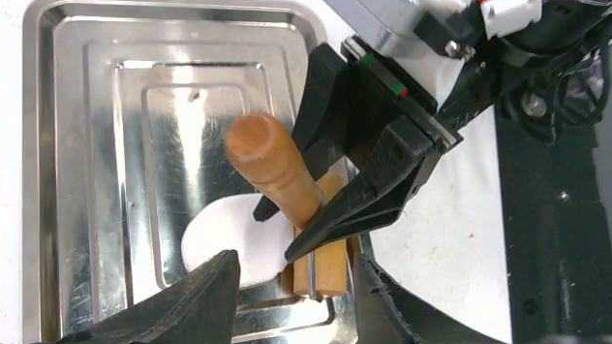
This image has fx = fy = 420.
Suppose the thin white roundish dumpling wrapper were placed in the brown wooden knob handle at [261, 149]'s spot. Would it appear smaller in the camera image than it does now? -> no
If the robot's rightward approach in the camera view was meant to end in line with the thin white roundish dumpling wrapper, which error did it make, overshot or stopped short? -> overshot
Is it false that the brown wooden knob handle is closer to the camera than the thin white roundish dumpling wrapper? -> no
